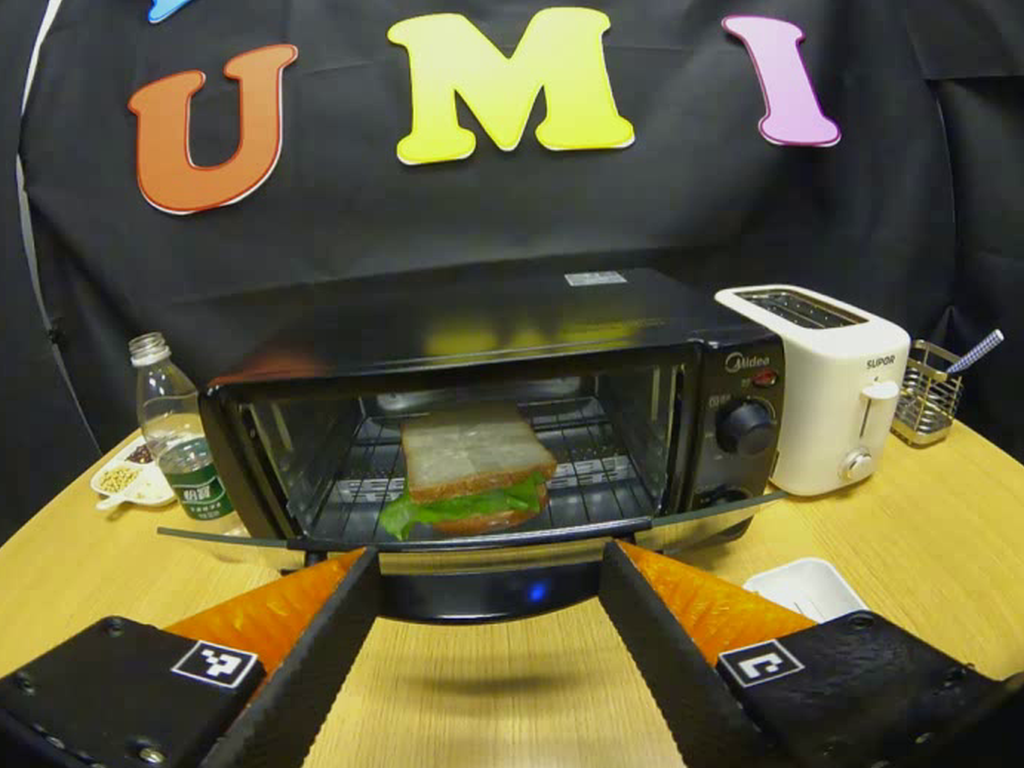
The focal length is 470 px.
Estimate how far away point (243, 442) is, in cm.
23.5
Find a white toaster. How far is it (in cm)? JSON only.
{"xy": [842, 343], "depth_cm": 26.3}
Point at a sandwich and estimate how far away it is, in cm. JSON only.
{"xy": [480, 464], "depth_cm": 27.5}
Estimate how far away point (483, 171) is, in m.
0.60
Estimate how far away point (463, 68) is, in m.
0.55
